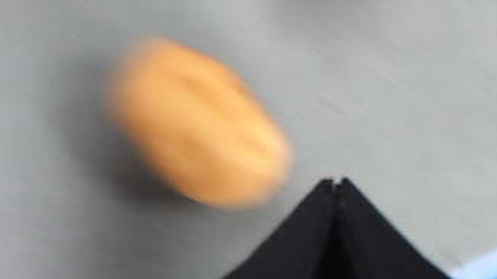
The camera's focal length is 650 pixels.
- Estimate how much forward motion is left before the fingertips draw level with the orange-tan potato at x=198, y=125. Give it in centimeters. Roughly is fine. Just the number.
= 17
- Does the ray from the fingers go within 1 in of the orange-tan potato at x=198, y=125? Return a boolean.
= false
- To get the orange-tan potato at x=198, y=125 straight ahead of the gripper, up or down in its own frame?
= down
